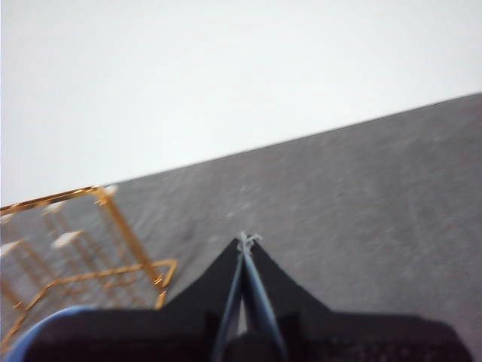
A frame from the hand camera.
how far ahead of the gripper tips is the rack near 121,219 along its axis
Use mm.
257 millimetres
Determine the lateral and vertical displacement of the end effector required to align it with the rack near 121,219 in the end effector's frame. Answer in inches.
left 5.9 inches, down 4.6 inches
